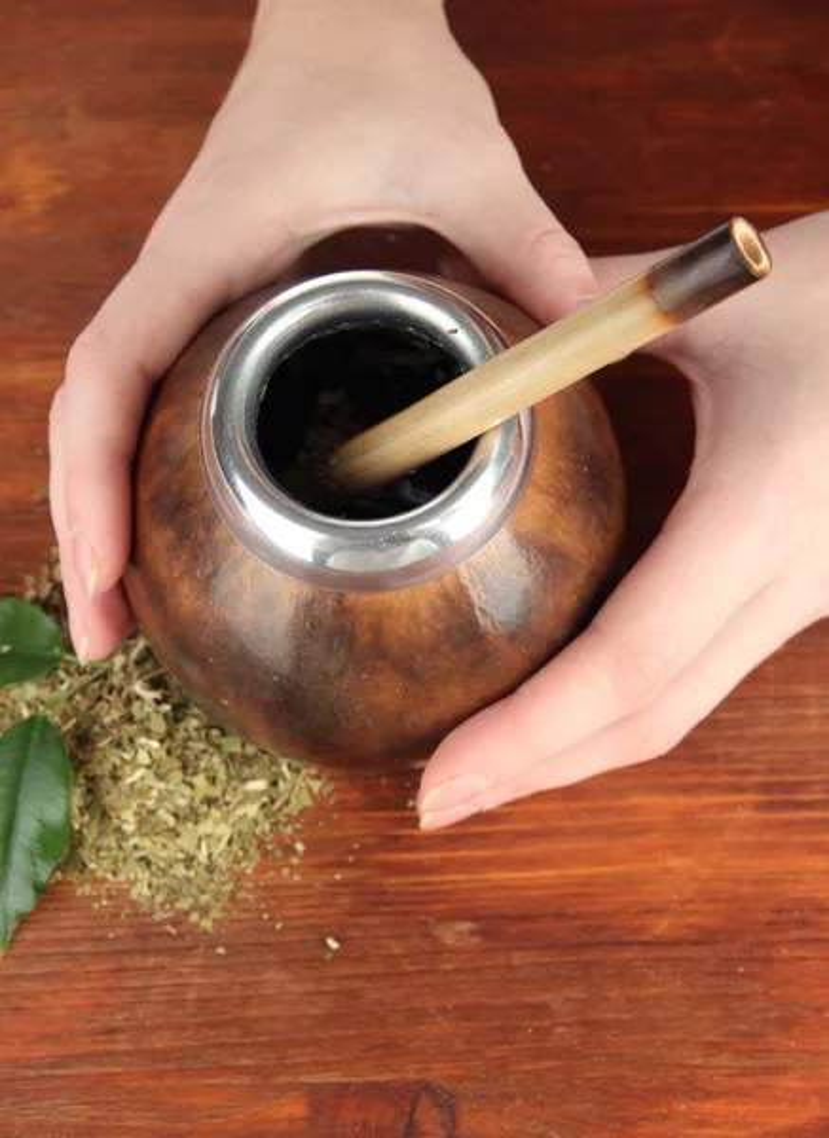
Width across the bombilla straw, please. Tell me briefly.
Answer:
roughly 1.1 cm
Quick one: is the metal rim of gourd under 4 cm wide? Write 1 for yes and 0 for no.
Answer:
0
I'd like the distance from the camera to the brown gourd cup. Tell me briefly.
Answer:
About 37.4 cm from the camera.
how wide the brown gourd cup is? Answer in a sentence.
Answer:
That'd be about 9.5 cm.
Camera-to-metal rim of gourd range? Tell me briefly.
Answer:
Somewhere near 36.8 cm.
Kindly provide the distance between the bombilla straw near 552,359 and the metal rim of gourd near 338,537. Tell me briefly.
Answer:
5.1 cm
